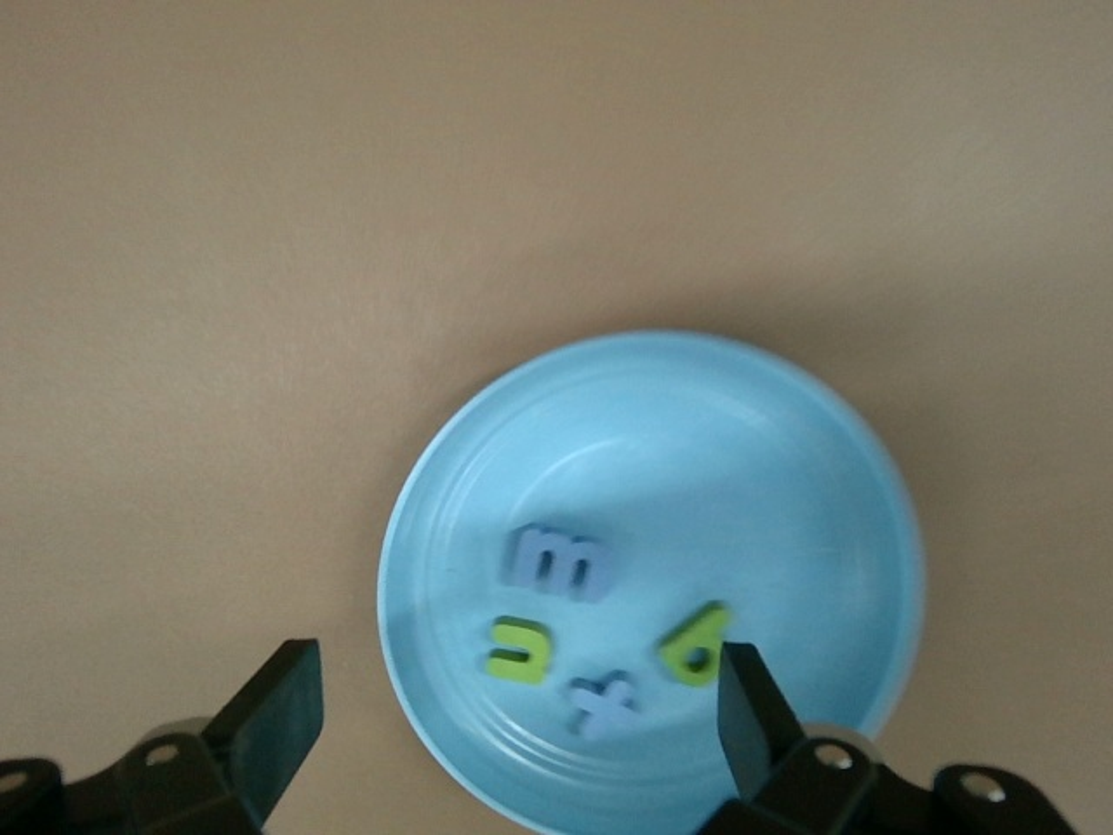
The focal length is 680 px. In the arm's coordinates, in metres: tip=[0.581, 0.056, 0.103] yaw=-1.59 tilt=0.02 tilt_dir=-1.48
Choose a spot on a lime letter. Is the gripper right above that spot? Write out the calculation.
Lime letter: pixel (519, 651)
Going straight down, the gripper lands at: (531, 563)
Error right in the picture ≈ -0.006 m
Error up in the picture ≈ -0.039 m
Picture right, in the arm's axes = (cos(yaw), sin(yaw)) = (cos(-1.59), sin(-1.59)) = (-0.019, -1.000)
Picture up, in the arm's axes = (-sin(yaw), cos(yaw)) = (1.000, -0.019)
Move = error right × picture right + error up × picture up = -0.006 × (-0.019, -1.000) + (-0.039) × (1.000, -0.019) = (-0.039, 0.007) m
New position = tip + move = (0.581, 0.056) + (-0.039, 0.007) = (0.542, 0.063) m
Distance to move = √((-0.039)² + 0.007²) = 0.040 m
Lined up (within 0.02 m)? 0.040 ≥ 0.02, so no
